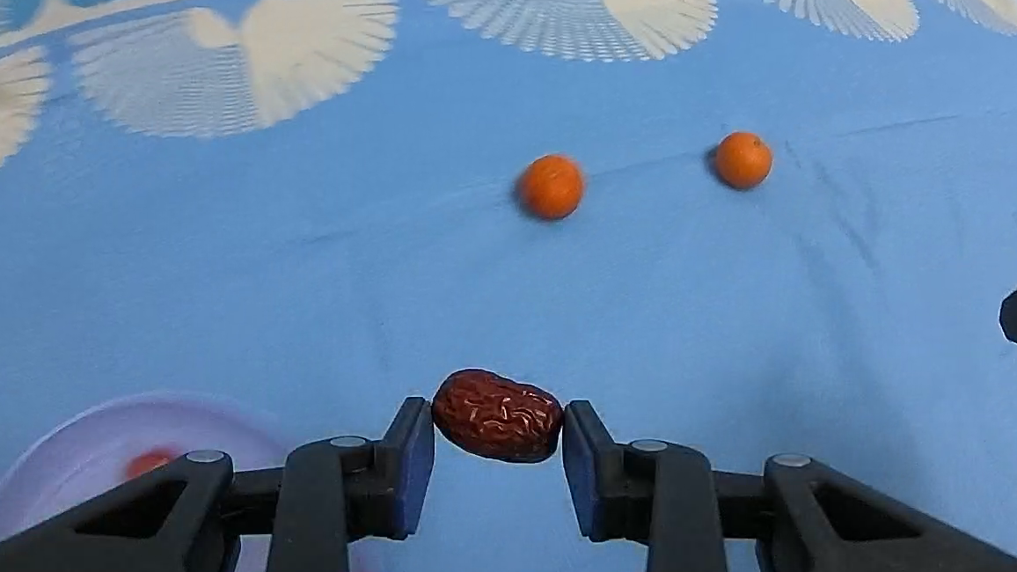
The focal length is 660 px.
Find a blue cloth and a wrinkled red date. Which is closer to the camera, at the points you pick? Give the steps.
Blue cloth: pixel (344, 303), depth ≈ 34.2 cm
Wrinkled red date: pixel (496, 415), depth ≈ 13.9 cm
Comparison: 13.9 < 34.2
Closer to the camera: wrinkled red date
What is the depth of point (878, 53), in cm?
53.6
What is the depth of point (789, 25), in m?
0.545
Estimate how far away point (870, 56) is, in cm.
53.0
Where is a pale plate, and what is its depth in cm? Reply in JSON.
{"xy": [80, 460], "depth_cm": 25.1}
